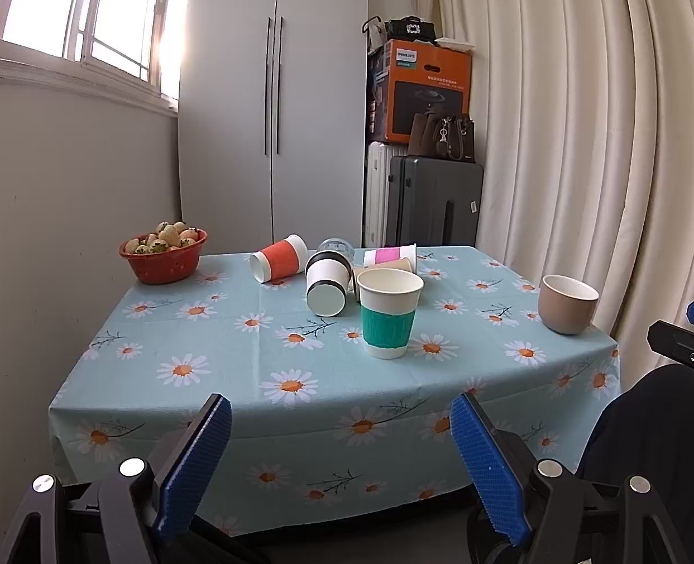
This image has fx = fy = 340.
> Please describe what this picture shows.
The picture shows a robotic gripper facing a table with a floral tablecloth, on which several cups and a basket of small round items have been placed, with a cabinet, stacked luggage and curtains in the background.
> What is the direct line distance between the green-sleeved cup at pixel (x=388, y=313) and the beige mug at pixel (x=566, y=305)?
28.5 cm
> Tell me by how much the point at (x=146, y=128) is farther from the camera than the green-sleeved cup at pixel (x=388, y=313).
80.2 cm
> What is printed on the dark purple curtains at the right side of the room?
The curtains are cream-coloured rather than dark purple, and no print is visible on them.
